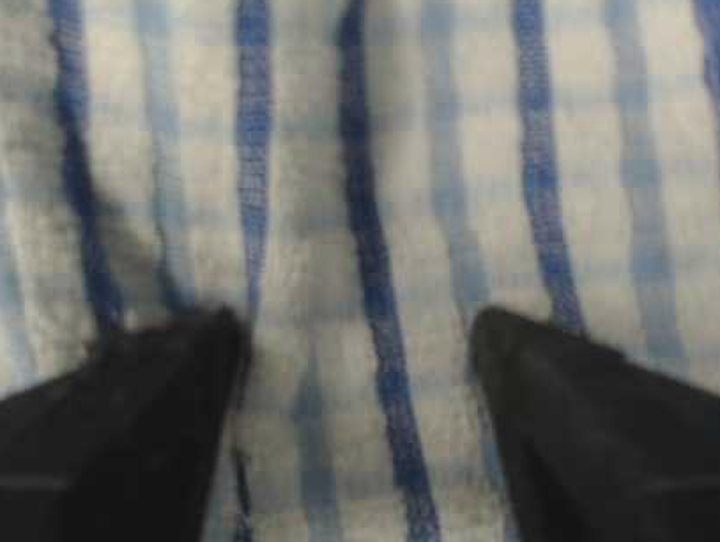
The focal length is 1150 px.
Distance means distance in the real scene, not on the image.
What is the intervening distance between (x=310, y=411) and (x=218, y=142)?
1.59 inches

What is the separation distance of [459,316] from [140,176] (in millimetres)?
50

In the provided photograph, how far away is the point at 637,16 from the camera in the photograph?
156 mm

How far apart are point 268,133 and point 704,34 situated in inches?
2.40

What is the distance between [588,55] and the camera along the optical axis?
15.6 centimetres

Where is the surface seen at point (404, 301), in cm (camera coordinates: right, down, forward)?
(0.6, 0.4, 16.6)

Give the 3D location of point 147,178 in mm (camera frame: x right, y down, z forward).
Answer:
(-30, -13, 163)

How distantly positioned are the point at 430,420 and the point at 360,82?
0.049 metres

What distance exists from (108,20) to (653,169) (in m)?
0.078

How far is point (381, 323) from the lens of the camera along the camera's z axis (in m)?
0.166

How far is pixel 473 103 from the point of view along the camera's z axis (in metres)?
0.154

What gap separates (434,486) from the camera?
0.541 ft

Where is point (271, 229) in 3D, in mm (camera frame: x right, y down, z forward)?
(-12, -6, 162)

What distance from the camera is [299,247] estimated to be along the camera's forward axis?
162 mm

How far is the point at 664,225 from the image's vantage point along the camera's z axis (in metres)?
0.154

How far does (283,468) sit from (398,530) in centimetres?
1.9

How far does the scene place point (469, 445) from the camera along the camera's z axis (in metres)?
0.165

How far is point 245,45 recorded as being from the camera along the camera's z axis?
0.159 m
